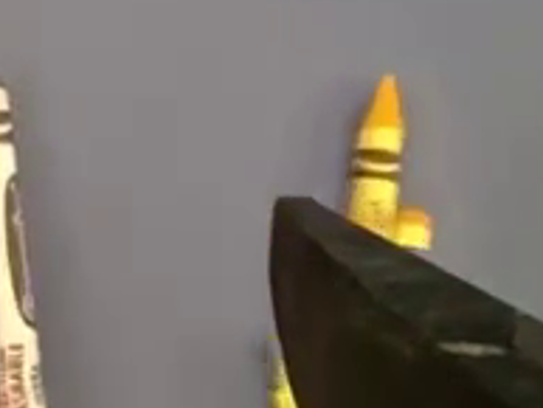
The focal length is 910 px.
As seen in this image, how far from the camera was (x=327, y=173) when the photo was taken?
205 mm

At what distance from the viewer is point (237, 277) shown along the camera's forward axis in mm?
194

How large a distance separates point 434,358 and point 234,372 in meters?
0.12

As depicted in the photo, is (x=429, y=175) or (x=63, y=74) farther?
(x=429, y=175)

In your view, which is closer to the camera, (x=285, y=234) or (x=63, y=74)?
(x=285, y=234)

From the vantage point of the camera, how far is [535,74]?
0.762ft

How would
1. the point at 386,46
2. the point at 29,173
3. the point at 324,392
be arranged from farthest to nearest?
the point at 386,46 → the point at 29,173 → the point at 324,392

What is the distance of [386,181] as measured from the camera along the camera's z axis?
203 mm

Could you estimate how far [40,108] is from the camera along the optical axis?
179 mm

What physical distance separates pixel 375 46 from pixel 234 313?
0.07 meters

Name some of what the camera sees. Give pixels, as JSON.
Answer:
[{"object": "white crayon", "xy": [9, 313]}]

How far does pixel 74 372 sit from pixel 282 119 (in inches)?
2.72

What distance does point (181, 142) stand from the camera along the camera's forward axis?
191 mm

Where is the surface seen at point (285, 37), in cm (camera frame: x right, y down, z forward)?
(0.3, -3.6, 20.5)

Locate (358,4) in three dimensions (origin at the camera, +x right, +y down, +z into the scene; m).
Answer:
(0.019, -0.045, 0.214)

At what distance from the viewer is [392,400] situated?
83 millimetres

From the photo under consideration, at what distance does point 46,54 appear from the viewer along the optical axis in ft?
0.59

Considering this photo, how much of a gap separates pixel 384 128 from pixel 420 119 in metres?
0.02
